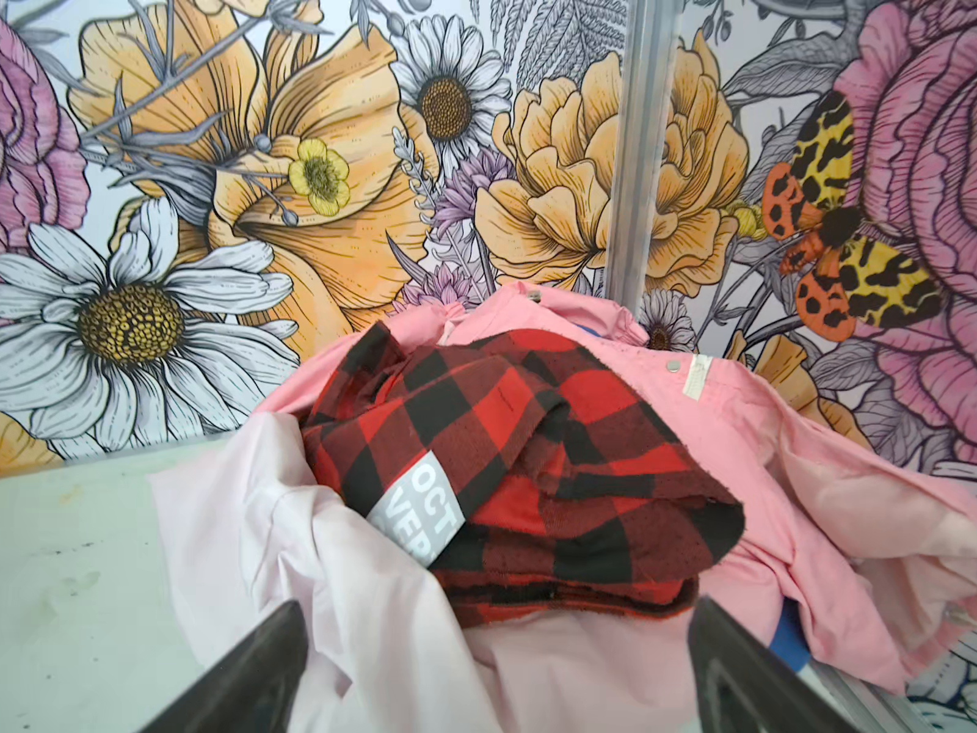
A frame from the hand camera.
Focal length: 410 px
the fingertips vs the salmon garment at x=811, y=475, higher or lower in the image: lower
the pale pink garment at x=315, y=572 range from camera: 8.0 inches
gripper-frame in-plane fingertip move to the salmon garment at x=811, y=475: right by 7.7 inches, down by 2.9 inches
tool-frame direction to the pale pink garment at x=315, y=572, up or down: down
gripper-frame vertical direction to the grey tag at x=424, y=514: down
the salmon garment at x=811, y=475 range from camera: 9.9 inches
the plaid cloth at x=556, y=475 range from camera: 8.2 inches
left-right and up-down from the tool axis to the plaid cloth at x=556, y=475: right by 1.2 inches, down by 1.8 inches
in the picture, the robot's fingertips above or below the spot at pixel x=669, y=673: above
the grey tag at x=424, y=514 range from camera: 9.1 inches
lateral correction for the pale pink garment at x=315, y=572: left
